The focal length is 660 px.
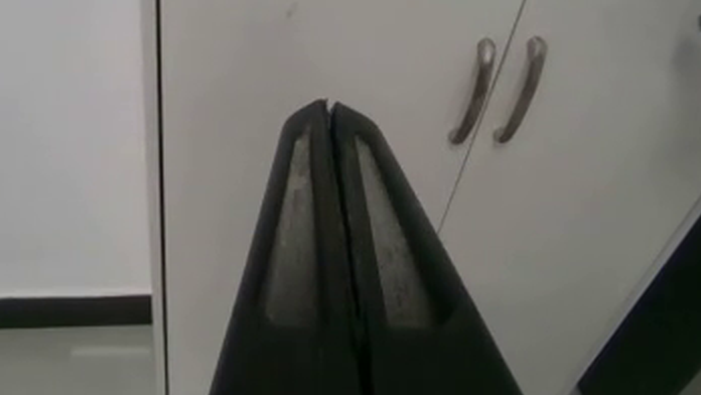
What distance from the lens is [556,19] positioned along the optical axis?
425 millimetres

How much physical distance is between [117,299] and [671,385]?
0.705 meters

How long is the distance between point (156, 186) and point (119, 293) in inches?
20.70

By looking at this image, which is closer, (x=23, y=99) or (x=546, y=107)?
(x=546, y=107)

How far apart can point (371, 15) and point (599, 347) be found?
50.0 cm

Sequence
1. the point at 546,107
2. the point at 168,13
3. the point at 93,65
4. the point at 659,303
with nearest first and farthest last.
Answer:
the point at 168,13, the point at 546,107, the point at 93,65, the point at 659,303

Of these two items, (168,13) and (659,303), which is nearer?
(168,13)

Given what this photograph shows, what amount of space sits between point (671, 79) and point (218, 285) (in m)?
0.368

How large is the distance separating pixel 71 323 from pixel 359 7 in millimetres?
720

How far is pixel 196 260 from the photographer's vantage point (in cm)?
49.9

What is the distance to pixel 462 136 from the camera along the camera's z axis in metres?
0.465

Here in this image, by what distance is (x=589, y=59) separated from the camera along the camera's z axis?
0.455 metres

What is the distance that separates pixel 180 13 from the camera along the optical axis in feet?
1.157

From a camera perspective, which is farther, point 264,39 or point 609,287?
point 609,287

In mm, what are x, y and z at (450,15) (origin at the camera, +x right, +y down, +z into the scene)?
(59, -111, 402)

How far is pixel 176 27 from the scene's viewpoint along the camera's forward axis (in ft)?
1.174

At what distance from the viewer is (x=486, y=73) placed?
42.9cm

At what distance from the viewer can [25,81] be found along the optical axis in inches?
25.40

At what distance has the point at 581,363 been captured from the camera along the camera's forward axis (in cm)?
75.4

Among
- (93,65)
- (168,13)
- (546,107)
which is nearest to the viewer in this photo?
(168,13)

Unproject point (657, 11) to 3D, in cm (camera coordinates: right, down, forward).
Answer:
(19.5, -12.1, 44.0)

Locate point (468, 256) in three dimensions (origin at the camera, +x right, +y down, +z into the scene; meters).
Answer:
(0.097, 0.049, 0.580)

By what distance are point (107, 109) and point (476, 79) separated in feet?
1.395
